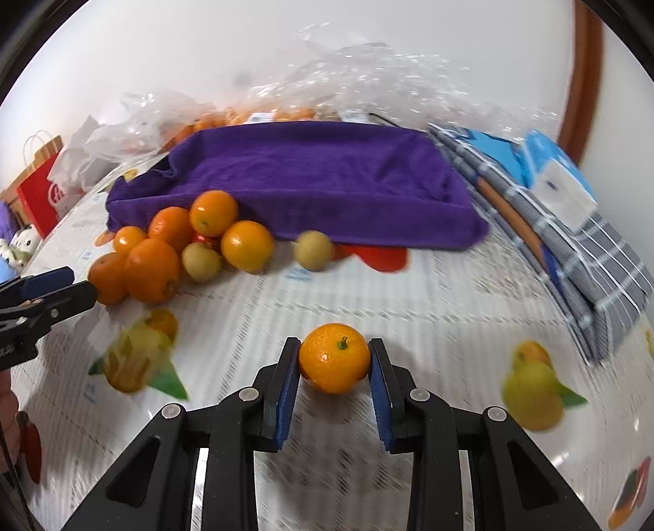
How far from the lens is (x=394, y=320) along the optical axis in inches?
5.77

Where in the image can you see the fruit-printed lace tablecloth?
[435,296]

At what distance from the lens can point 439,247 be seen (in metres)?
0.185

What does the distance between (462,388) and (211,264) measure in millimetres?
168

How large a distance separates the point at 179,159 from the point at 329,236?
24.1cm

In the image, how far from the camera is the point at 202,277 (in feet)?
0.514

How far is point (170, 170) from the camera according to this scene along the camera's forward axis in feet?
0.844

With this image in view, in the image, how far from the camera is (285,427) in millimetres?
69

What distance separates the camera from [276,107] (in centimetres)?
38.6

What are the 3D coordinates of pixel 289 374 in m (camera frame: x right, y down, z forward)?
(-0.014, 0.040, 0.089)

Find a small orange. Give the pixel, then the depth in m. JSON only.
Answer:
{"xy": [335, 358], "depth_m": 0.096}

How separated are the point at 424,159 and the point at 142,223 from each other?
0.292 meters

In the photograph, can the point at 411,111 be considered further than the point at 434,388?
Yes

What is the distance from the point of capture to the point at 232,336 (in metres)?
0.139

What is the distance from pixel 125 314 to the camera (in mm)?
144

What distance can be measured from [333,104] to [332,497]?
0.478 m

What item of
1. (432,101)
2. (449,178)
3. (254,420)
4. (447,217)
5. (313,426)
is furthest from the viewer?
(432,101)

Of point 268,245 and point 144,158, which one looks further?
point 144,158

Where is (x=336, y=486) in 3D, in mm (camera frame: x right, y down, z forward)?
(3, 93, 81)
